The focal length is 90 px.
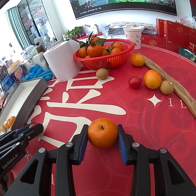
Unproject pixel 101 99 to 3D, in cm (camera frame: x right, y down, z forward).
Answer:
(0.7, 0.2, 17.0)

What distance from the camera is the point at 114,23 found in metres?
1.164

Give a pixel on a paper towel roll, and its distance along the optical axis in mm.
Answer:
(62, 60), 208 mm

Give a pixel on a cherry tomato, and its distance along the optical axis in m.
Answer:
[135, 82], 0.155 m

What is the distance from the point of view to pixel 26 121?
0.617ft

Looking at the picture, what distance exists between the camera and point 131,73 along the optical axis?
0.199m

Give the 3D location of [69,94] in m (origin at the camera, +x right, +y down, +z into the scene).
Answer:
(-0.065, -0.009, 0.205)

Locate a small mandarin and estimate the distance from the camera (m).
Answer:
(102, 132), 0.091 m

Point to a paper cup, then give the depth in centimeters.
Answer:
[132, 37], 25.8 centimeters

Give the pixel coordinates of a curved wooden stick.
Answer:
[192, 105]

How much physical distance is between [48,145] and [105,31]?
1561 millimetres

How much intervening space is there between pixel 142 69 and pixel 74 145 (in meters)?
0.214

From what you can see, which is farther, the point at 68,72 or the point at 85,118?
the point at 68,72

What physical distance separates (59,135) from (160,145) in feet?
0.518

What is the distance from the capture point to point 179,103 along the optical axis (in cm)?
11.8

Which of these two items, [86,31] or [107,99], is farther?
[86,31]

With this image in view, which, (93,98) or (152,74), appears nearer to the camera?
(152,74)

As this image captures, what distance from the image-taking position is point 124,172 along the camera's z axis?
82 millimetres

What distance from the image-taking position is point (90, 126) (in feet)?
0.338

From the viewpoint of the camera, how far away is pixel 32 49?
267 millimetres

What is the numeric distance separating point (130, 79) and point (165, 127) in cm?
10.1

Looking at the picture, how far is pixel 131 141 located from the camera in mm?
78
